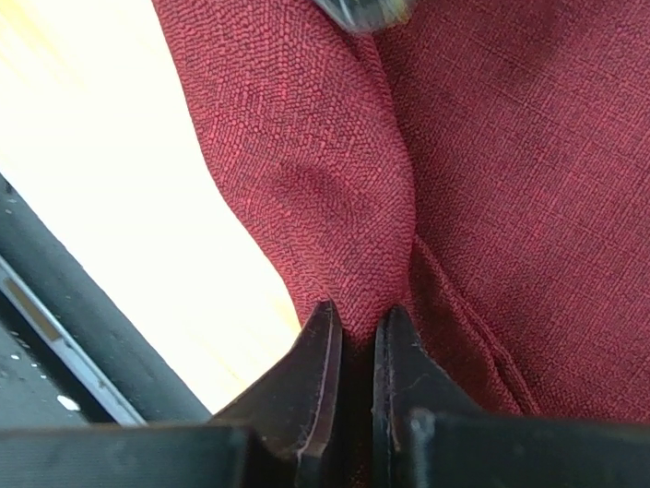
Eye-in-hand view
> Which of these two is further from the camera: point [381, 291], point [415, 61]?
Point [415, 61]
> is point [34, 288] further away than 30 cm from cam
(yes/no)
No
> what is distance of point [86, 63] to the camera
18.5 cm
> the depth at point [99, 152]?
18.9 cm
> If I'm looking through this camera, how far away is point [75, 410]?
21.0 cm
